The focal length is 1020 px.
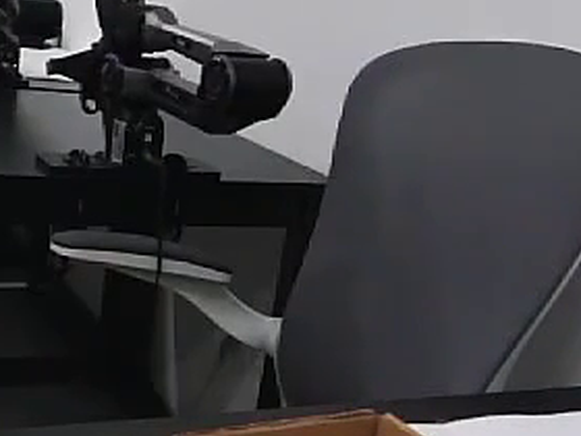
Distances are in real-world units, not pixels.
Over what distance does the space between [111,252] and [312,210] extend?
13.87 inches

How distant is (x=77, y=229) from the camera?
4.457ft

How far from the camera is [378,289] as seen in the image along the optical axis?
48.51 inches

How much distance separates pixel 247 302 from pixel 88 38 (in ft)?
4.47

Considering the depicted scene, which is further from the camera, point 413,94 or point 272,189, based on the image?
point 272,189

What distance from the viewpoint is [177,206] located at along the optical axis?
4.658ft

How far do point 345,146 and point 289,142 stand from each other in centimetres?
36.7

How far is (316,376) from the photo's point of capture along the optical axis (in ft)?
4.28

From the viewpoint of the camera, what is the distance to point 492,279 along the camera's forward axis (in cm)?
107.2

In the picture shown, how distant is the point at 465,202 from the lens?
1144mm

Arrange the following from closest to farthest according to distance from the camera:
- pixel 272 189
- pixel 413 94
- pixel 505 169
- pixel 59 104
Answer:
1. pixel 505 169
2. pixel 413 94
3. pixel 272 189
4. pixel 59 104

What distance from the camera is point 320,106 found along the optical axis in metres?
1.62

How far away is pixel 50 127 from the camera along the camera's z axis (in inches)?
66.10

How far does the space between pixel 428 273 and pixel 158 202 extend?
0.41m

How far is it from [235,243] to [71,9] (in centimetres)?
147.6

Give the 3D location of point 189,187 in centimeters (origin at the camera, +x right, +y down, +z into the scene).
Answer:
(-14.1, -4.2, 142.9)

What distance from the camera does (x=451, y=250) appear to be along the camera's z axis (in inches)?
44.90

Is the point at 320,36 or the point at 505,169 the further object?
the point at 320,36

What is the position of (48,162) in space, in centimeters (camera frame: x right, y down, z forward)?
(-32.9, -7.5, 138.1)

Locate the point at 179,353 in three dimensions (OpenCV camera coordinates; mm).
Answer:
(-222, 272, 2026)

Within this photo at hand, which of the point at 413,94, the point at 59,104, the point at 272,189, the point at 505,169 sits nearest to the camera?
the point at 505,169

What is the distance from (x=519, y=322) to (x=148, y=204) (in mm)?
574
